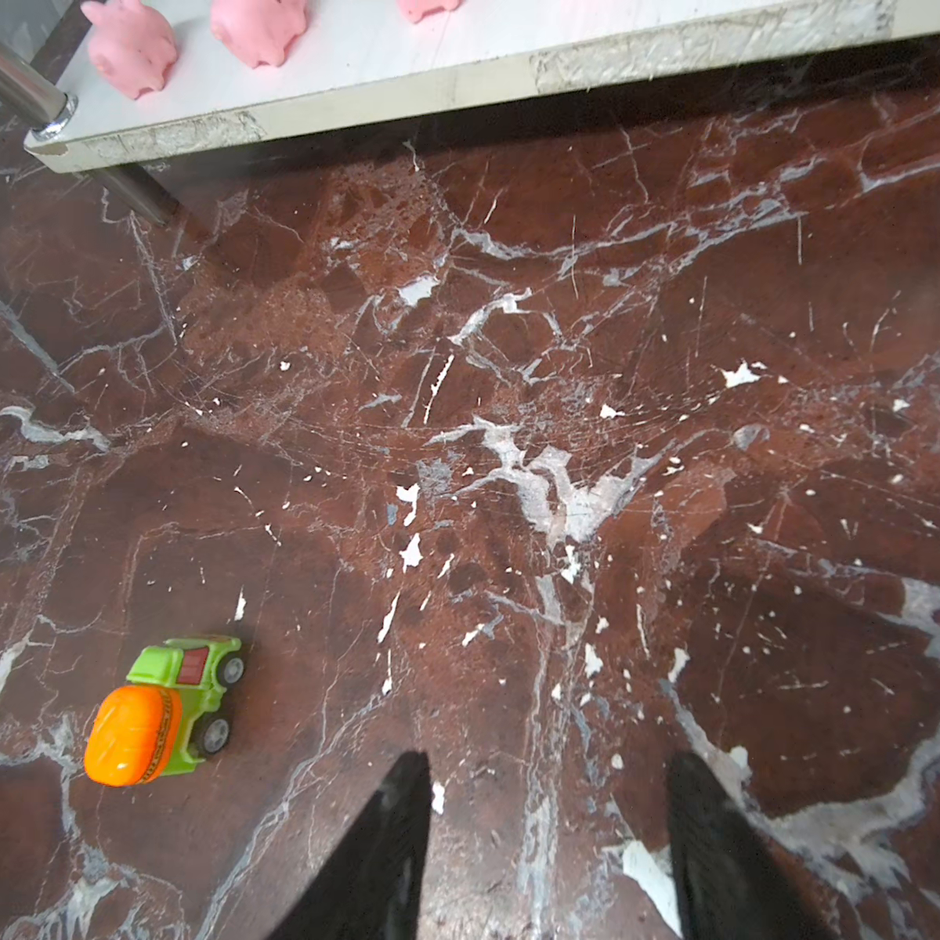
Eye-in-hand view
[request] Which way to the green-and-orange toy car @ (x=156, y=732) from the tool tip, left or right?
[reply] left
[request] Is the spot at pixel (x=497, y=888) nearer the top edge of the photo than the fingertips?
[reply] no
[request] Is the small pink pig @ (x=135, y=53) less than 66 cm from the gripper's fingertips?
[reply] yes
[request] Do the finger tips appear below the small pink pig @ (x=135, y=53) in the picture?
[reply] yes
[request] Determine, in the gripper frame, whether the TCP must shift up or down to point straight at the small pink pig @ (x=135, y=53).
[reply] up
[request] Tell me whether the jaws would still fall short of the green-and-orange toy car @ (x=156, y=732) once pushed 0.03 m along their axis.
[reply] yes
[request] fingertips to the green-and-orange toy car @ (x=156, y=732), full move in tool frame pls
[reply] 13.3 cm to the left / 7.2 cm down / 6.8 cm forward
